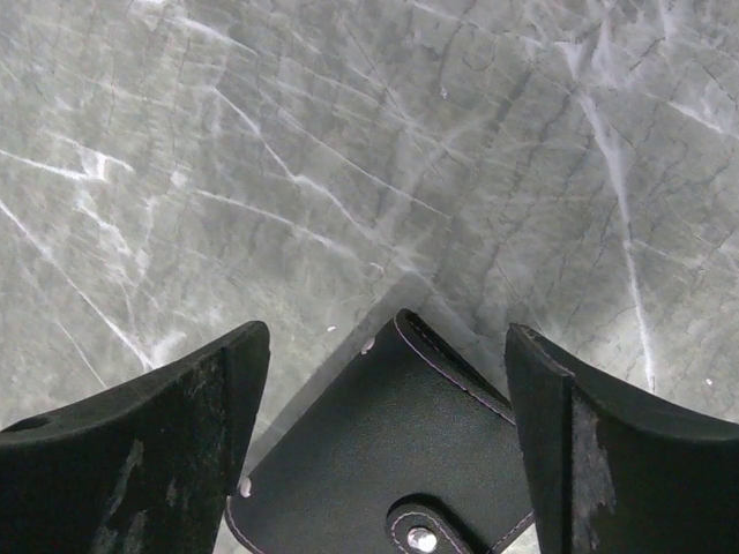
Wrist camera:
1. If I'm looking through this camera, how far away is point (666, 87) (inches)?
about 5.0 inches
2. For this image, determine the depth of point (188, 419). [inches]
about 3.9 inches
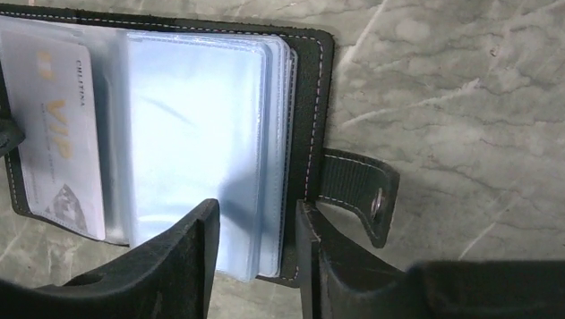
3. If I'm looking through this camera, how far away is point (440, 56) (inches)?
about 4.9 inches
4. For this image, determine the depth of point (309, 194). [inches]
about 5.8 inches
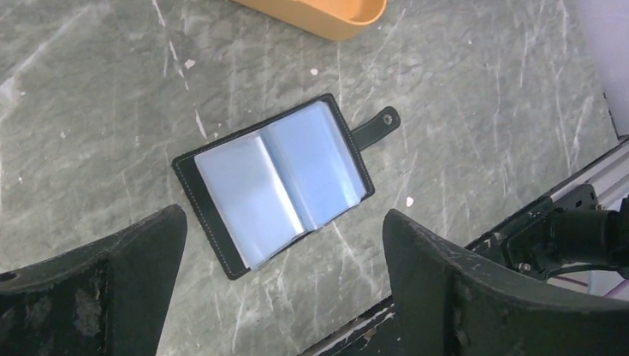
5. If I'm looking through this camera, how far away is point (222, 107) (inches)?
about 11.7 inches
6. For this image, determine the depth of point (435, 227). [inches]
about 15.4 inches
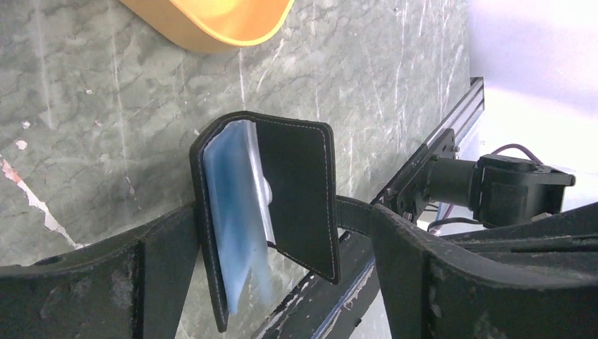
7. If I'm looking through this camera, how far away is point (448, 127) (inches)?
about 19.3 inches
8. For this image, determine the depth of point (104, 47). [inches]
about 5.8 inches
